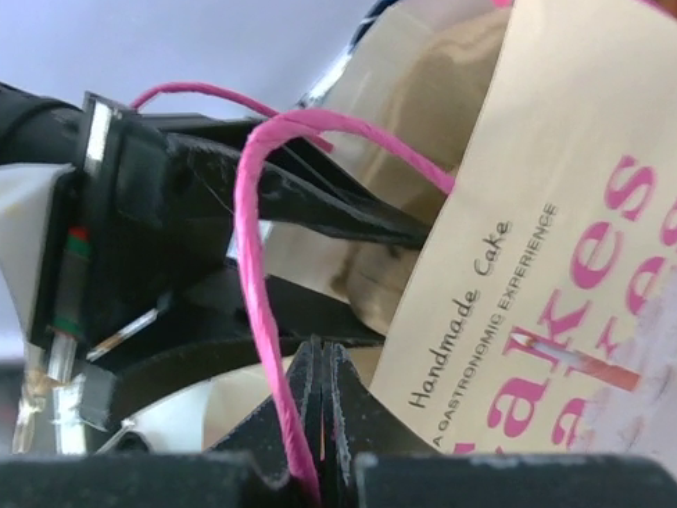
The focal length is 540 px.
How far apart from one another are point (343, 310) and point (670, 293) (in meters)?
0.124

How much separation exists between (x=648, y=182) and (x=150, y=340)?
170 mm

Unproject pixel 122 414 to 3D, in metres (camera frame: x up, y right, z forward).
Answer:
(-0.045, -0.060, 0.149)

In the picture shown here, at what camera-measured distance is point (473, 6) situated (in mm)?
215

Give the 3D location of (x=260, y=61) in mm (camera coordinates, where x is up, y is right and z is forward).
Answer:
(240, -98, 685)

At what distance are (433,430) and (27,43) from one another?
1.952 ft

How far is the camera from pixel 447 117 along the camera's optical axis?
0.203 m

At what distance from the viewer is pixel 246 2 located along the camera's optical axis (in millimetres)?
619

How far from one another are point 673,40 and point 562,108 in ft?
0.140

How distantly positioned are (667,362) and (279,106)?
24.51 inches

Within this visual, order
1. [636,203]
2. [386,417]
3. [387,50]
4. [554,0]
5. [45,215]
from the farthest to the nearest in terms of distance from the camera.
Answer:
[387,50] → [636,203] → [554,0] → [45,215] → [386,417]

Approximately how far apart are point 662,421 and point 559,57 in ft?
0.501

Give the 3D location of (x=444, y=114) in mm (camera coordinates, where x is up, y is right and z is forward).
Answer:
(51, 39, 203)

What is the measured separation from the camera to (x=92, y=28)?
0.581m

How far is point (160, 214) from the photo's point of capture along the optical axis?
0.133 meters

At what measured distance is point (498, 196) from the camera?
17.2 cm

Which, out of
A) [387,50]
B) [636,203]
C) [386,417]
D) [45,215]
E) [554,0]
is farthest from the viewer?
[387,50]

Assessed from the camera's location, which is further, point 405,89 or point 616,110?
point 405,89

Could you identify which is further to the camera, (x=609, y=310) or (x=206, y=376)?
(x=609, y=310)

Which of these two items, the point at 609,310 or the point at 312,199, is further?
the point at 609,310

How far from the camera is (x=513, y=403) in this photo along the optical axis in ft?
0.629

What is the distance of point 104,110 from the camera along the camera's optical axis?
0.132 metres

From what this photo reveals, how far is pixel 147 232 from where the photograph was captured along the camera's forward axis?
0.149 metres
